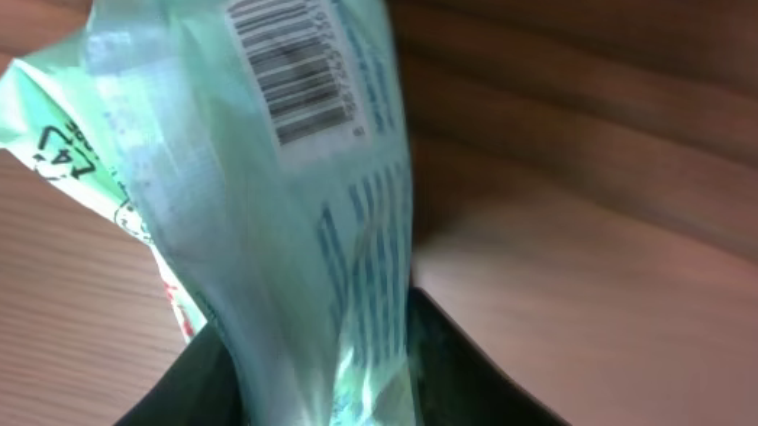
Input: need to line the fingers up with the teal snack packet, which way, left or right? Answer in a sentence.
Output: For the teal snack packet, it's left.
Input: So how far away from us is the barcode in this picture (millimetres)? Tell me briefly.
Output: About 73 millimetres from the camera.
Input: How far above or below the gripper's pointing line is the teal snack packet in the wrist camera image (millimetres)? Tell me briefly.
Output: Estimate: 50 millimetres up.
